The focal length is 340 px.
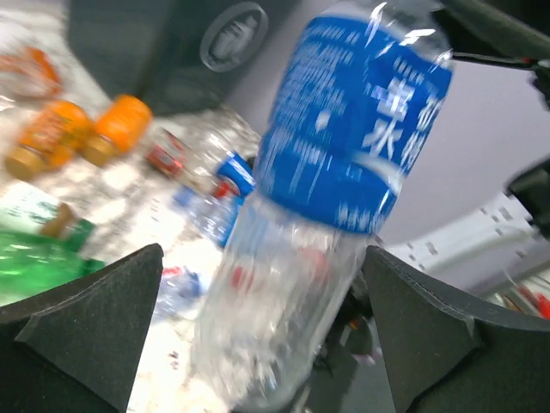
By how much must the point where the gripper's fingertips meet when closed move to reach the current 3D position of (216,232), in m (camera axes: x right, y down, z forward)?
(-0.092, 0.017, 0.400)

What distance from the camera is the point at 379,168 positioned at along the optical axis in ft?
0.43

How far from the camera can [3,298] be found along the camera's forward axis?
328 mm

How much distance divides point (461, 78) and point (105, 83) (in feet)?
2.07

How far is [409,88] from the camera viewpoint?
0.12 meters

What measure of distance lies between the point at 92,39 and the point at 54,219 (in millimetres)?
358

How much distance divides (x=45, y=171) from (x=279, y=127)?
42.0 centimetres

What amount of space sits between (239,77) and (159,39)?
0.24 m

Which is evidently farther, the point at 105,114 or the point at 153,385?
the point at 105,114

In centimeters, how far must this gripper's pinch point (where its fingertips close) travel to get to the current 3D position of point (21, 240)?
29.8

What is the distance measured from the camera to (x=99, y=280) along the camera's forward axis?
0.333 feet

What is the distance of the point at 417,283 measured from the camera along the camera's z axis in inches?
3.88

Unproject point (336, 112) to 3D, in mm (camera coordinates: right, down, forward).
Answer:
(22, -38, 129)

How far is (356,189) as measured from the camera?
0.13m

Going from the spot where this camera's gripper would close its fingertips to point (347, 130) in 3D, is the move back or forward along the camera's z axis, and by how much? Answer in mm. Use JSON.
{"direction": "back", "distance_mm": 20}

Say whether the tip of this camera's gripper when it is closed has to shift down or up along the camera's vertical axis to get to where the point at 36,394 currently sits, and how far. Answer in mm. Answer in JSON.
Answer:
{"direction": "down", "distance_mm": 21}

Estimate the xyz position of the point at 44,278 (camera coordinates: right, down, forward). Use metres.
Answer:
(-0.231, 0.067, 0.330)

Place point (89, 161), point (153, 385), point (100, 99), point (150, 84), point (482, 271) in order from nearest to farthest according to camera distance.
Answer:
1. point (153, 385)
2. point (89, 161)
3. point (150, 84)
4. point (100, 99)
5. point (482, 271)

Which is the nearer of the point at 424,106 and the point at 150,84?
the point at 424,106

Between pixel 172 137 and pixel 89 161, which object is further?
pixel 172 137

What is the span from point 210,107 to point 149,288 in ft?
2.14

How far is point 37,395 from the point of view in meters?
0.07

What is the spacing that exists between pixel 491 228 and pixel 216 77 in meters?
0.52

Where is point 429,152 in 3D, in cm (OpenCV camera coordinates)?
(31.2, -12.0, 69.1)

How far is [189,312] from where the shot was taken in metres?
0.44

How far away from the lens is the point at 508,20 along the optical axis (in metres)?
0.13

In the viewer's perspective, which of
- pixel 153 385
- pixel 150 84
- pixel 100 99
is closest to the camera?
pixel 153 385
